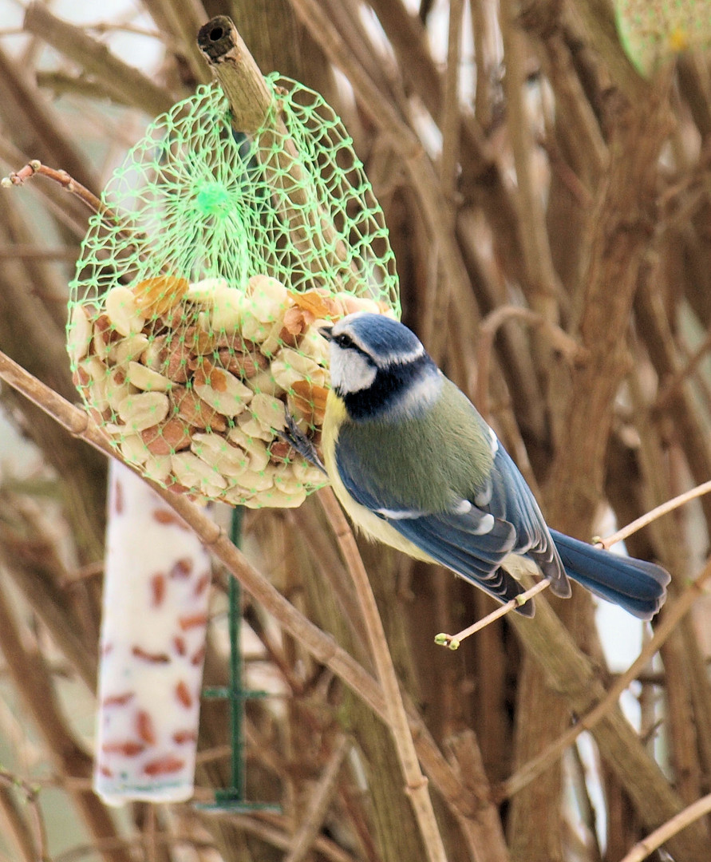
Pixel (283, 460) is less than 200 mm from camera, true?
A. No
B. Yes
A. No
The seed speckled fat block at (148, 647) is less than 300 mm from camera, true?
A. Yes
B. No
B. No
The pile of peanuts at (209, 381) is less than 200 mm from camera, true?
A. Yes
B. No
B. No
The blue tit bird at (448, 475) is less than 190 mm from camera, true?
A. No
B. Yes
A. No
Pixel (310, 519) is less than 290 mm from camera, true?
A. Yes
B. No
B. No
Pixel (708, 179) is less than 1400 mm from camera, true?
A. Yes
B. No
A. Yes
